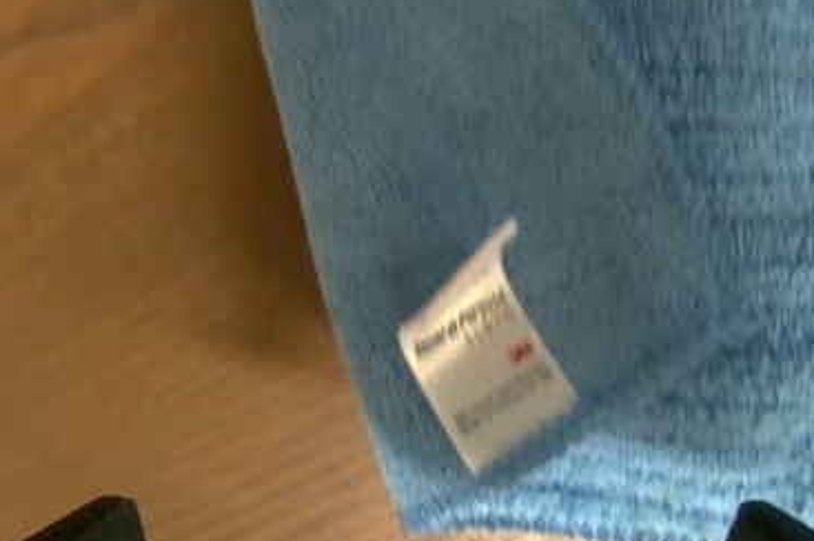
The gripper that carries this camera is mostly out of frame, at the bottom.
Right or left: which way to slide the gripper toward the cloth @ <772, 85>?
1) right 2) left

1

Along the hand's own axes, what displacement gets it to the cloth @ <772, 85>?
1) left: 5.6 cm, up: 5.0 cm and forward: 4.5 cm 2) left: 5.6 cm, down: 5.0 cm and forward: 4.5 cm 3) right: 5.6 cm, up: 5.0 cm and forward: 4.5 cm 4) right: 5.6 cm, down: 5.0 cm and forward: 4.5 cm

3

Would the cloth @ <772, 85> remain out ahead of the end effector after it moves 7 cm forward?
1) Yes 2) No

2

